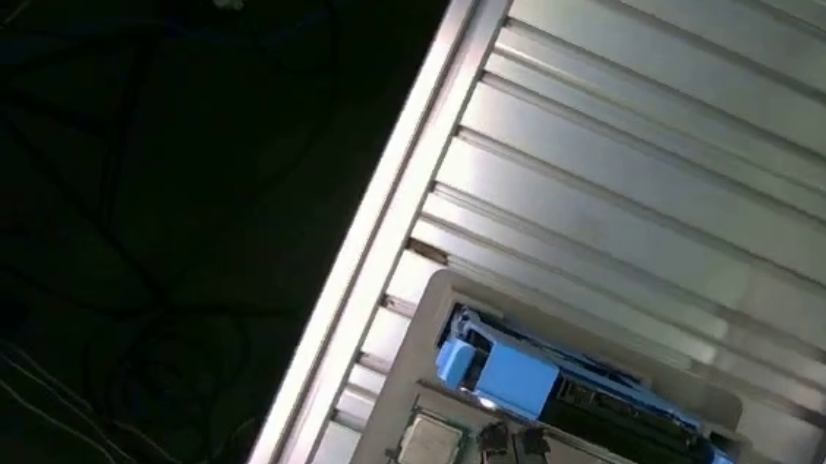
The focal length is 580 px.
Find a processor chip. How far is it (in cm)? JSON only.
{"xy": [431, 444], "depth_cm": 34.8}
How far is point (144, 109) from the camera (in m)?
1.179
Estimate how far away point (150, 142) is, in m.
1.178
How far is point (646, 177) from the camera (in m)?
0.379
